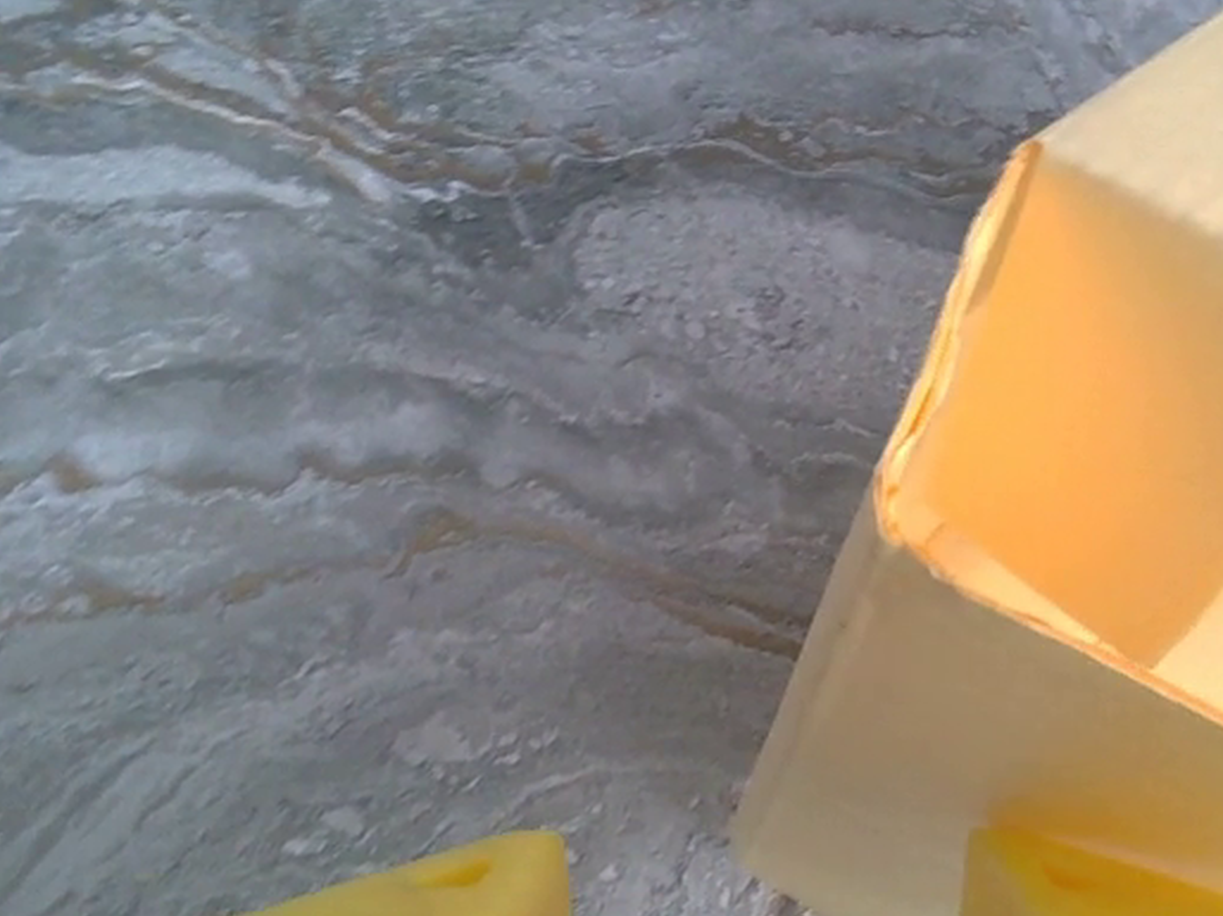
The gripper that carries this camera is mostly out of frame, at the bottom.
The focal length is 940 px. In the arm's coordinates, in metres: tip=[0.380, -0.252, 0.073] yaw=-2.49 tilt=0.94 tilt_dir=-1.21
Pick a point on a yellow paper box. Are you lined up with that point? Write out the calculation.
Yellow paper box: pixel (1159, 612)
Going straight down, the gripper lands at: (628, 912)
Offset right in the picture ≈ 0.036 m
Offset up in the picture ≈ 0.026 m
Picture right, in the arm's axes = (cos(yaw), sin(yaw)) = (cos(-2.49), sin(-2.49)) = (-0.795, -0.606)
Picture up, in the arm's axes = (-sin(yaw), cos(yaw)) = (0.606, -0.795)
Move = offset right × picture right + offset up × picture up = 0.036 × (-0.795, -0.606) + 0.026 × (0.606, -0.795) = (-0.013, -0.042) m
Target = tip + move = (0.380, -0.252) + (-0.013, -0.042) = (0.367, -0.294) m
Distance to move = √((-0.013)² + (-0.042)²) = 0.044 m
Lined up (within 0.02 m)? 0.044 ≥ 0.02, so no
